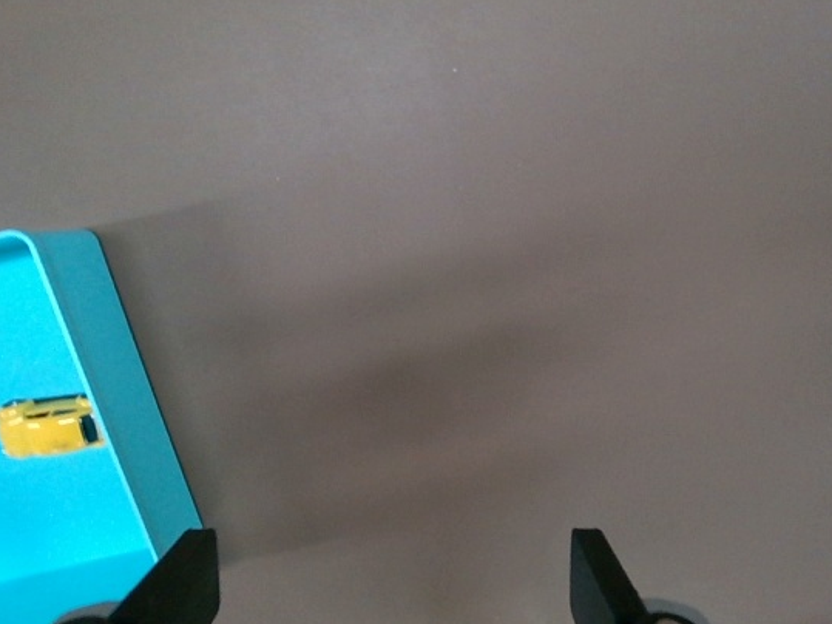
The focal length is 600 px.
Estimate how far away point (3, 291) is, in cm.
50.5
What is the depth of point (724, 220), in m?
0.52
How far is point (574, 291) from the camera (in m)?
0.53
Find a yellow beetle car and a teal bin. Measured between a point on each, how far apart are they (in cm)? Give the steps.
Yellow beetle car: pixel (53, 425), depth ≈ 49.6 cm
Teal bin: pixel (43, 536), depth ≈ 56.4 cm
Gap in the image plane ≈ 13.0 cm
Depth gap = 56.4 - 49.6 = 6.8 cm
Straight-line distance = √(gap in the image plane² + depth gap²) = √(13.0² + 6.8²) = 14.7 cm
